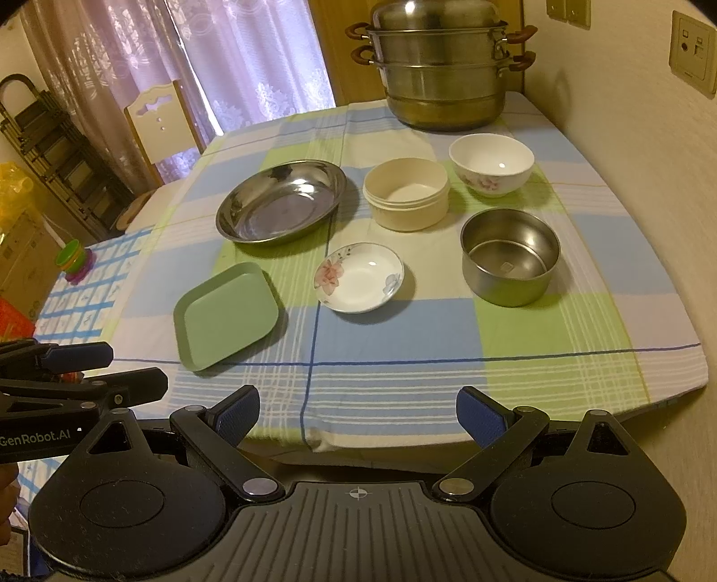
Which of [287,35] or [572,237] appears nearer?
[572,237]

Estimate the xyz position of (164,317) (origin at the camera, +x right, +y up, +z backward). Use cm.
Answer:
(-28.4, -1.2, -44.0)

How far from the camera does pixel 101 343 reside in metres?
0.196

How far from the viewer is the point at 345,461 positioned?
317 mm

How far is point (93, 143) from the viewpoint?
1.602 metres

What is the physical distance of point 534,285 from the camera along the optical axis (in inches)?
12.08

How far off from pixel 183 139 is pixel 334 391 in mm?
1635

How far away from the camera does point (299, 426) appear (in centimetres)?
30.9

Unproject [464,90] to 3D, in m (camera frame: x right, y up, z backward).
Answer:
(0.200, 0.403, -0.497)

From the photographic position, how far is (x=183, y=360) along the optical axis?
0.372 metres

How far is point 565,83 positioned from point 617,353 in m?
0.572

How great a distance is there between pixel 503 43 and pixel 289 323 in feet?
1.988

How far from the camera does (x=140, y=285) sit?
500mm

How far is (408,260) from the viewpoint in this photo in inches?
16.09

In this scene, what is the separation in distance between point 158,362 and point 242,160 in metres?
0.512

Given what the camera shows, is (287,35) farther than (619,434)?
Yes

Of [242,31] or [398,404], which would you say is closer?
[398,404]

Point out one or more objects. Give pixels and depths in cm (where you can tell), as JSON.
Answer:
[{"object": "steel bowl", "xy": [510, 256], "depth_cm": 37.8}, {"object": "large steel steamer pot", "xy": [442, 67], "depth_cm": 46.7}, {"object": "small floral saucer", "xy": [358, 278], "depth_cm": 40.6}, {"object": "green square plate", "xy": [226, 313], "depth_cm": 41.6}, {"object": "cream round bowl", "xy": [405, 193]}, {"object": "white floral bowl", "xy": [491, 164], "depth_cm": 45.1}]
